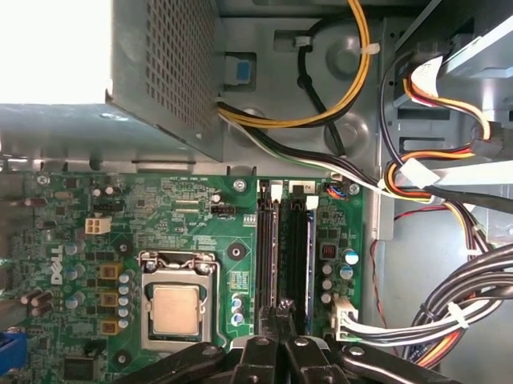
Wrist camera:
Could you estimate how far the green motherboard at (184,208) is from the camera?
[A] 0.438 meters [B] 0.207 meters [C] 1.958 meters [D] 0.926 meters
B
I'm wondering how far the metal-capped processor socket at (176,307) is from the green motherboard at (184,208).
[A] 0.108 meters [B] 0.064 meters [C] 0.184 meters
B
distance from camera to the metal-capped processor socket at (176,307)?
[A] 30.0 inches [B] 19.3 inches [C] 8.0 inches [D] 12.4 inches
C
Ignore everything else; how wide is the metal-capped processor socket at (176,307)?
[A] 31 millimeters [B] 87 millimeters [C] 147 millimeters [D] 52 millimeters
A
